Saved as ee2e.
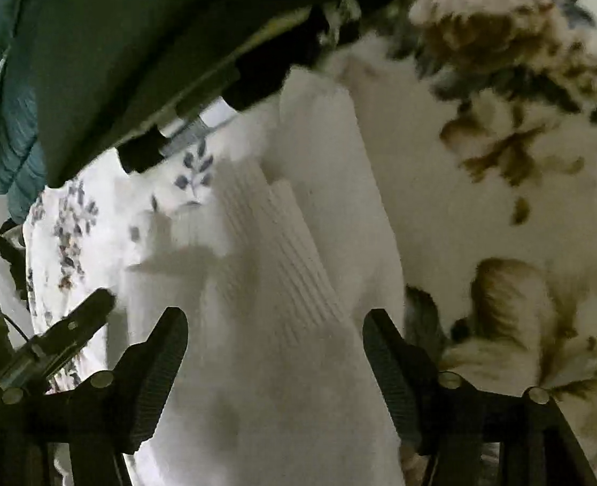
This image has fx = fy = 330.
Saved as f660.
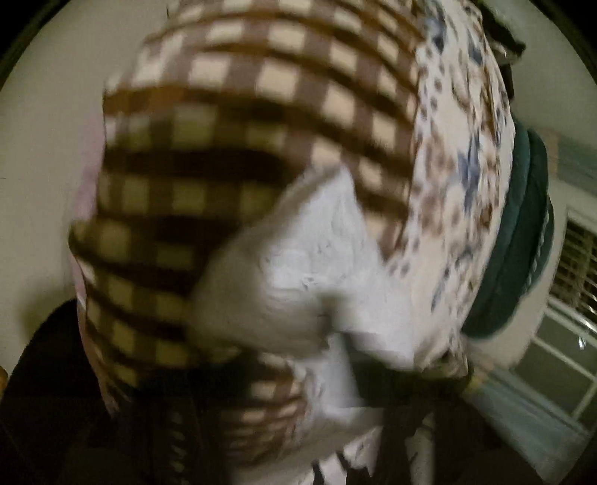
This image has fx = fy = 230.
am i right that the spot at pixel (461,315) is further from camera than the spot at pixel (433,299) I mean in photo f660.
Yes.

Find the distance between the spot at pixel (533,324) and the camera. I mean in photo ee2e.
The spot at pixel (533,324) is at a depth of 5.6 inches.

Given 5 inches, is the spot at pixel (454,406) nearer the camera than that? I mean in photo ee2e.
Yes.

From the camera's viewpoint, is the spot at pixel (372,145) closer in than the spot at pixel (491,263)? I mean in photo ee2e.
No.

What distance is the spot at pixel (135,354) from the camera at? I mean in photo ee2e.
The camera sees the spot at pixel (135,354) at a depth of 3.4 inches.

